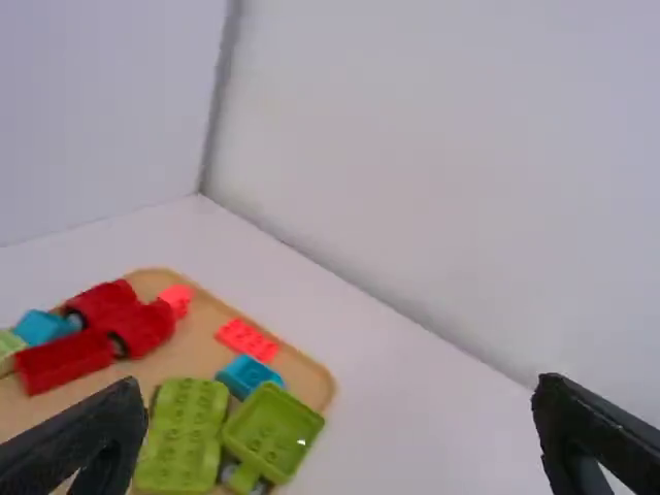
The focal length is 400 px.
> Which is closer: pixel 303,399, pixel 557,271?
Pixel 303,399
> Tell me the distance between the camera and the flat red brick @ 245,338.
43.2 cm
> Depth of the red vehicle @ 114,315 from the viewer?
37.7 cm
